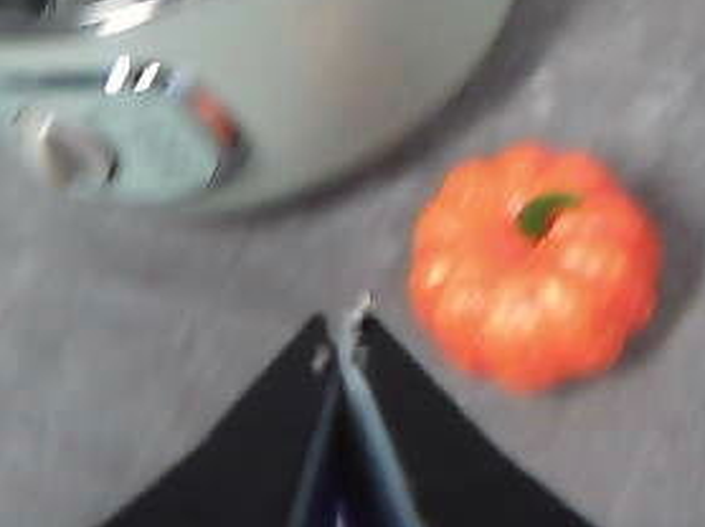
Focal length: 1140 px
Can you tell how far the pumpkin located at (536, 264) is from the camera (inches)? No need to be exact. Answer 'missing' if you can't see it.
14 inches
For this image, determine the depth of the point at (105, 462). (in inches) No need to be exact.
18 inches
